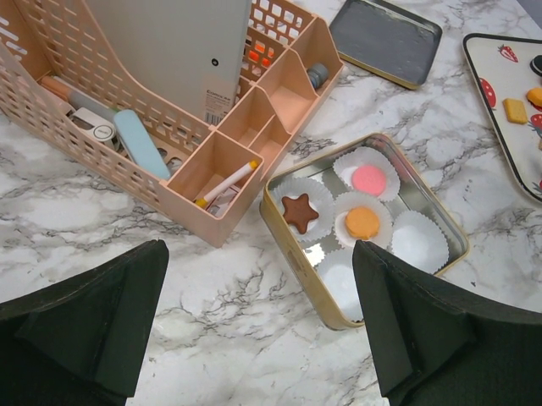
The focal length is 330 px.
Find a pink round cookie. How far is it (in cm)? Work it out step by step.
Pixel: (367, 178)
Endpoints: (353, 174), (385, 184)
Span in pixels = √((385 − 353)² + (184 − 174)²) = 34 px
Actual span ≈ 4.4 cm
Distance = focal length × actual span / span in pixels = 330 × 4.4 / 34 = 42.7 cm
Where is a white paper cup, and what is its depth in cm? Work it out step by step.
Pixel: (418, 241)
Endpoints: (394, 225), (447, 259)
Span in pixels = √((447 − 394)² + (259 − 225)²) = 63 px
Actual span ≈ 7.3 cm
Distance = focal length × actual span / span in pixels = 330 × 7.3 / 63 = 38.2 cm
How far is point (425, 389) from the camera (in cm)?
8.0
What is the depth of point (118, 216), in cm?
38.2
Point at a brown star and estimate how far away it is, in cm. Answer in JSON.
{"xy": [300, 213], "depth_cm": 40.2}
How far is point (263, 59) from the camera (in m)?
0.447
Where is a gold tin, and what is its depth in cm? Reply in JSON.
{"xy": [417, 196], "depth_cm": 41.2}
